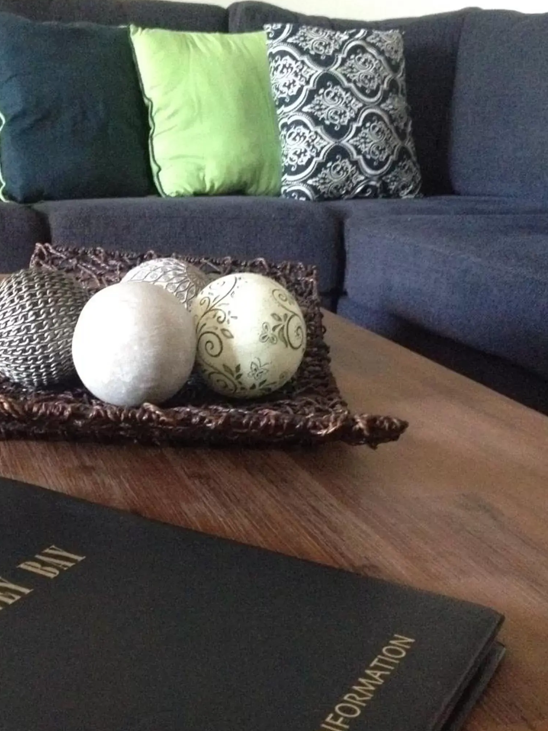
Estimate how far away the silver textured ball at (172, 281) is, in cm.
85.7
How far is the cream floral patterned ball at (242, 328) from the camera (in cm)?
74.4
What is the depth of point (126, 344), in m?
0.695
